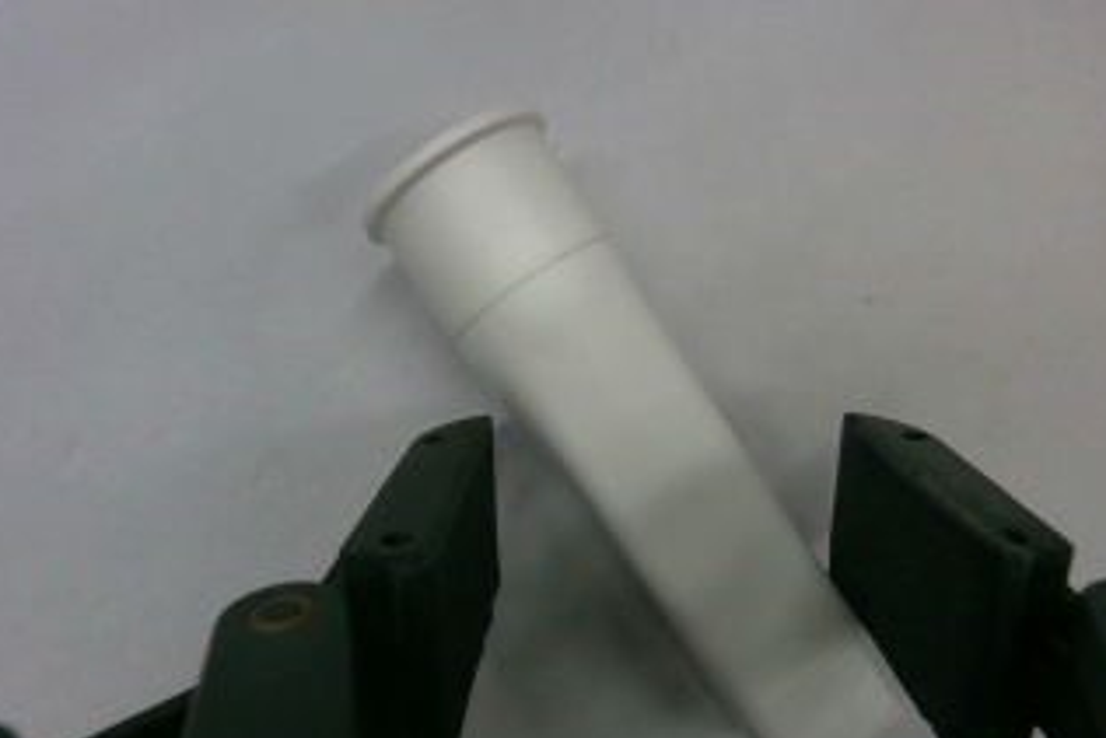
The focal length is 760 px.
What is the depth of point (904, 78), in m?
0.117
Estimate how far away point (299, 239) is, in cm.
10.6
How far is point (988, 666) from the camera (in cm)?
6.6
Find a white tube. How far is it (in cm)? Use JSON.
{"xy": [484, 222], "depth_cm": 8.6}
